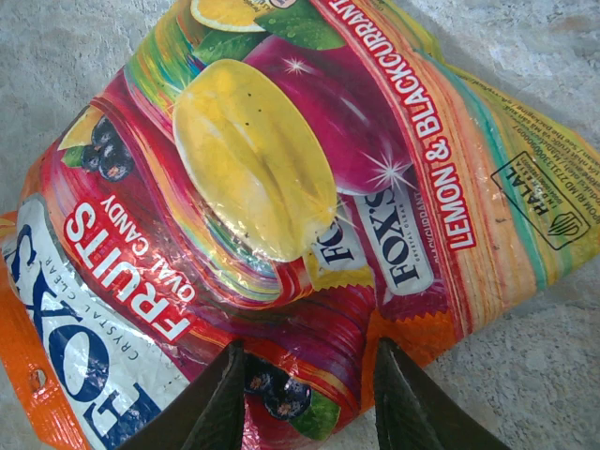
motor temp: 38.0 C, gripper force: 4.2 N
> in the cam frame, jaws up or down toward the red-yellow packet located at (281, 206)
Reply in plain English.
In this camera frame, the fingers aim at the red-yellow packet located at (281, 206) once they move up.
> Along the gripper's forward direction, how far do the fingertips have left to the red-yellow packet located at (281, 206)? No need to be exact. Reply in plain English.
For the fingertips to be even with the red-yellow packet located at (281, 206), the arm must advance 1 centimeter.
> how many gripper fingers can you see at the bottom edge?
Two gripper fingers are visible.
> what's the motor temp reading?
The motor temp is 38.0 C.
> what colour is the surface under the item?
The surface is grey.
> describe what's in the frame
A colourful bag of Fox's Fruits oval candy, lemon and blackcurrant flavour, lies on a rough grey surface with dark gripper fingers at the bottom edge.
